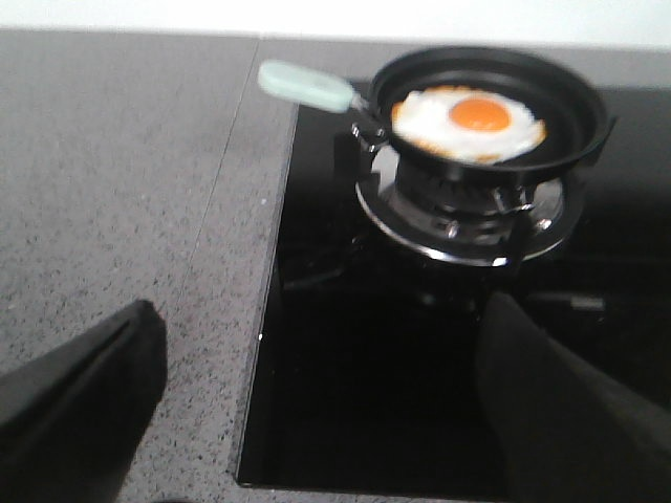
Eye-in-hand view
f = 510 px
The depth of the spot at x=353, y=276 is 36 centimetres.
The depth of the spot at x=12, y=453 is 6 centimetres.
The depth of the spot at x=332, y=476 is 27 centimetres.
The depth of the spot at x=260, y=162 is 45 centimetres.
The depth of the spot at x=63, y=22 is 63 centimetres.
The depth of the spot at x=590, y=33 is 61 centimetres.
